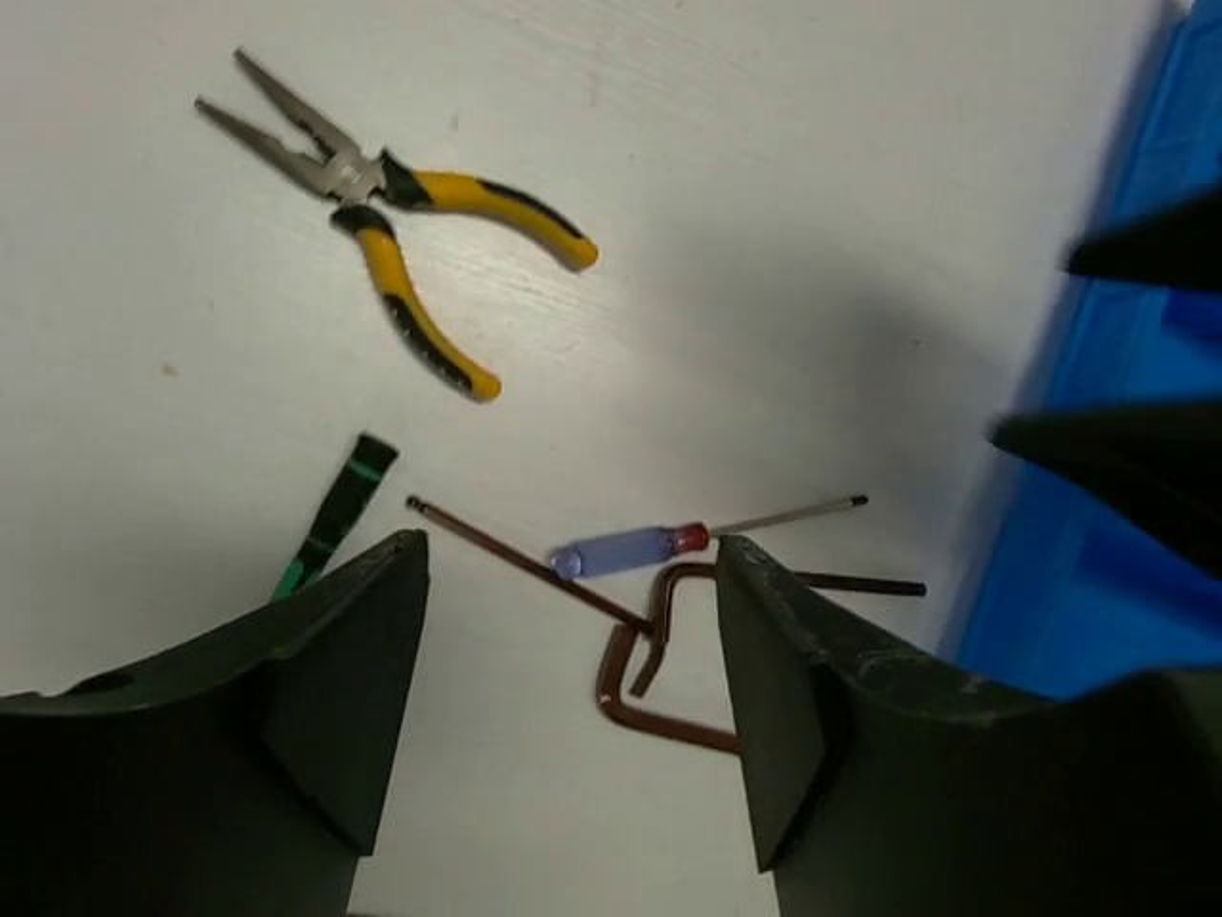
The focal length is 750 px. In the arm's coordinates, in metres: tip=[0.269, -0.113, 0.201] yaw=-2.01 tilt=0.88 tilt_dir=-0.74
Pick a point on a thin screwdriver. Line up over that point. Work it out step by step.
Thin screwdriver: pixel (617, 553)
Spot straight below the gripper: (439, 479)
Offset right in the picture ≈ 0.079 m
Offset up in the picture ≈ -0.035 m
Picture right, in the arm's axes = (cos(yaw), sin(yaw)) = (cos(-2.01), sin(-2.01)) = (-0.425, -0.905)
Picture up, in the arm's axes = (-sin(yaw), cos(yaw)) = (0.905, -0.425)
Move = offset right × picture right + offset up × picture up = 0.079 × (-0.425, -0.905) + (-0.035) × (0.905, -0.425) = (-0.065, -0.057) m
Goal = tip + move = (0.269, -0.113) + (-0.065, -0.057) = (0.204, -0.170) m
Length of the move = √((-0.065)² + (-0.057)²) = 0.086 m
Lined up before moving (within 0.02 m)? 0.086 ≥ 0.02, so no
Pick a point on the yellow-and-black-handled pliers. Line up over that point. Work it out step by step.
Yellow-and-black-handled pliers: pixel (340, 172)
Spot straight below the gripper: (439, 479)
Offset right in the picture ≈ -0.040 m
Offset up in the picture ≈ 0.123 m
Picture right, in the arm's axes = (cos(yaw), sin(yaw)) = (cos(-2.01), sin(-2.01)) = (-0.425, -0.905)
Picture up, in the arm's axes = (-sin(yaw), cos(yaw)) = (0.905, -0.425)
Move = offset right × picture right + offset up × picture up = -0.040 × (-0.425, -0.905) + 0.123 × (0.905, -0.425) = (0.128, -0.016) m
Goal = tip + move = (0.269, -0.113) + (0.128, -0.016) = (0.397, -0.129) m
Length of the move = √(0.128² + (-0.016)²) = 0.129 m
Lined up before moving (within 0.02 m)? 0.129 ≥ 0.02, so no
